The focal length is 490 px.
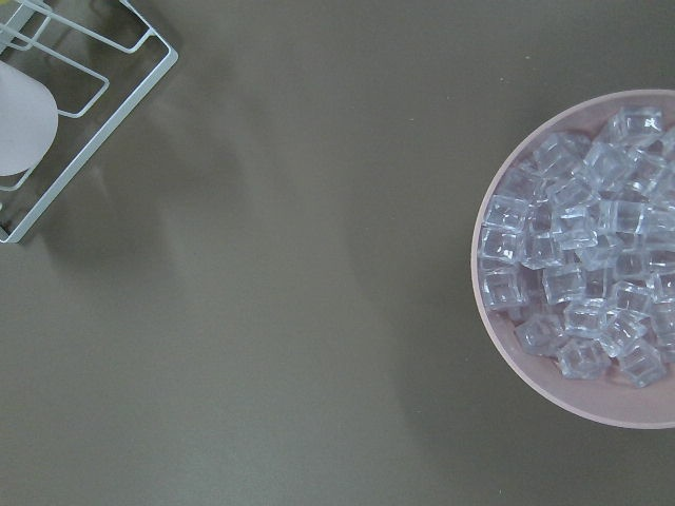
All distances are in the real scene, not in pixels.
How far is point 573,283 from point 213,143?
30.0 centimetres

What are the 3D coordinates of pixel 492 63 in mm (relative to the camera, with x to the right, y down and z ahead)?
(120, -150, 383)

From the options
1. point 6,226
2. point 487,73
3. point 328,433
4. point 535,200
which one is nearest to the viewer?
point 535,200

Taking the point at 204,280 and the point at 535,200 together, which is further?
the point at 204,280

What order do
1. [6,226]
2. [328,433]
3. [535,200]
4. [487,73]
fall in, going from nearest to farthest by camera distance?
[535,200], [487,73], [328,433], [6,226]

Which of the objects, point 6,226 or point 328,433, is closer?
point 328,433

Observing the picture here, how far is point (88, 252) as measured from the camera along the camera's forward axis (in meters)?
0.435

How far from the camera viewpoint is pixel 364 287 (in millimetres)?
405

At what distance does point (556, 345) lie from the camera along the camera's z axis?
13.39 inches

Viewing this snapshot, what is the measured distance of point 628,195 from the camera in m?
0.313

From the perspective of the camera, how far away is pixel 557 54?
1.235ft

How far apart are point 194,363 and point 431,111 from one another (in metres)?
0.291

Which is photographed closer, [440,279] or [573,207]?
[573,207]

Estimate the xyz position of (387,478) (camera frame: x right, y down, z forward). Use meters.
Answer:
(0.041, 0.186, 0.410)

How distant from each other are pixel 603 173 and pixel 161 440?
40.8 cm

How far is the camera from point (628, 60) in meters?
0.370

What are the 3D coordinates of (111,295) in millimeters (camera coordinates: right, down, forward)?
(-201, 35, 434)

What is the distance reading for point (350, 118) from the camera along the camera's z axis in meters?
0.399

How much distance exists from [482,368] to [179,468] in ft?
0.909

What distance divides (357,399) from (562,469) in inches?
6.80

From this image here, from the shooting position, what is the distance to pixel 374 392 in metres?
0.408

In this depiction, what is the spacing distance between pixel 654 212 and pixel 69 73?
471mm

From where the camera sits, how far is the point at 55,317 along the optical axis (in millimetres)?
442
